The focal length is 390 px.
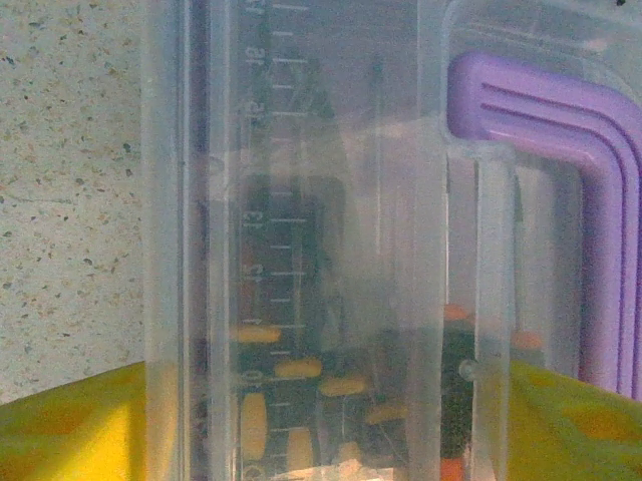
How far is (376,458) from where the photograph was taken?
3.25 inches

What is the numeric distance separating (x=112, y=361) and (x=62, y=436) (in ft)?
0.462

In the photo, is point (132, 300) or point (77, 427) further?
point (132, 300)

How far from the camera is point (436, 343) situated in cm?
8.6

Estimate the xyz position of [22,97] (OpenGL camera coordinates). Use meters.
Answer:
(-0.133, 0.064, -0.173)

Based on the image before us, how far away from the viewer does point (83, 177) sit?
0.179 m

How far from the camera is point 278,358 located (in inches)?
3.07

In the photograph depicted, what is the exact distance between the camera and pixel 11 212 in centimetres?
17.4

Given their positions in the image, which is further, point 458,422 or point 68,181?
point 68,181

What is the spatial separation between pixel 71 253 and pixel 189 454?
144 millimetres

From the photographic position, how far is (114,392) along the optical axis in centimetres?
7.4

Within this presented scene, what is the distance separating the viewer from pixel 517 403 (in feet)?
0.257

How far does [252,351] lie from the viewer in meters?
0.076

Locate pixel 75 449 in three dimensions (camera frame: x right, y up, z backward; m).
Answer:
(-0.038, -0.033, -0.060)

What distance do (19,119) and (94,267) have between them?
0.073 metres

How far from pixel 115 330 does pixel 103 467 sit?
131 millimetres
